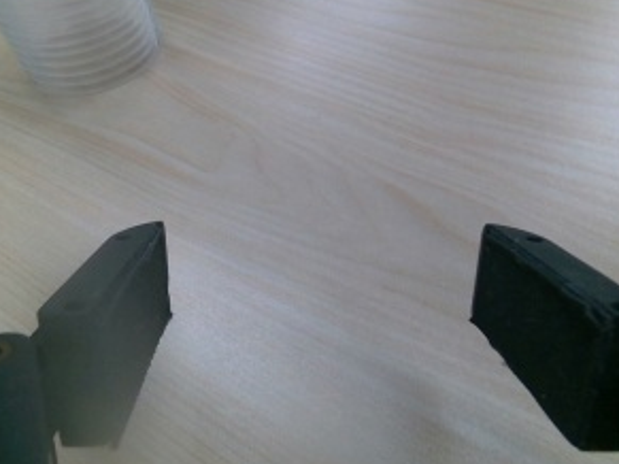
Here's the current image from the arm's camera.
In camera coordinates, the surface at column 318, row 67 has a depth of 217 millimetres.
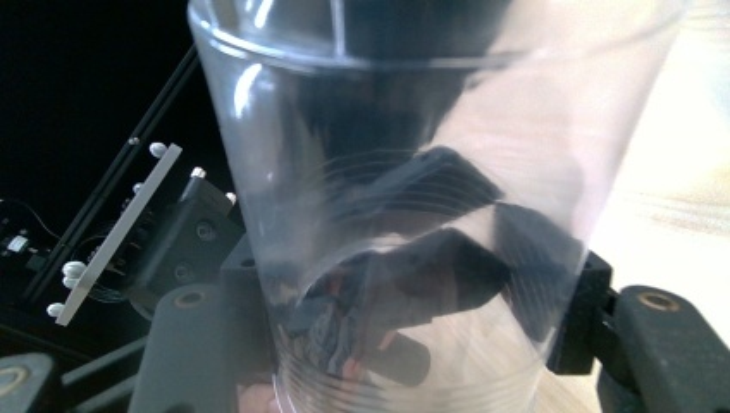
In camera coordinates, the surface at column 154, row 33 has a depth of 906 millimetres.
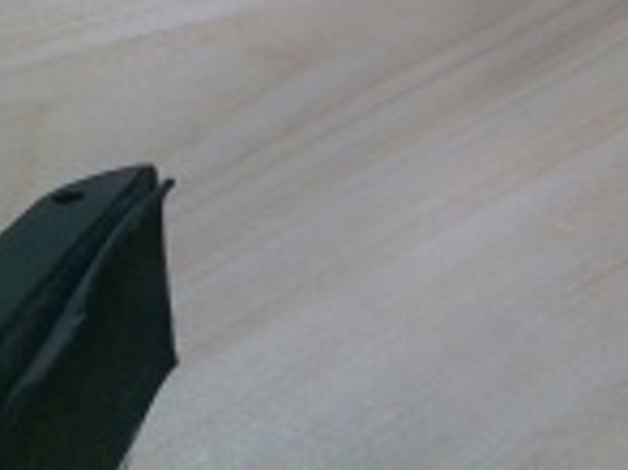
In camera coordinates, the surface at column 284, row 245 has a depth of 175 millimetres.
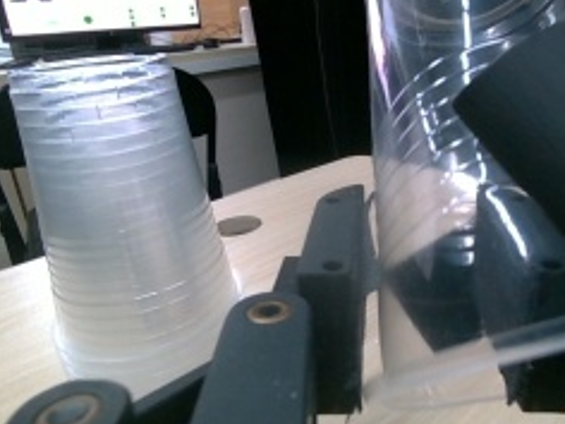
In camera coordinates, the surface at column 108, row 29 has a depth of 1484 millimetres.
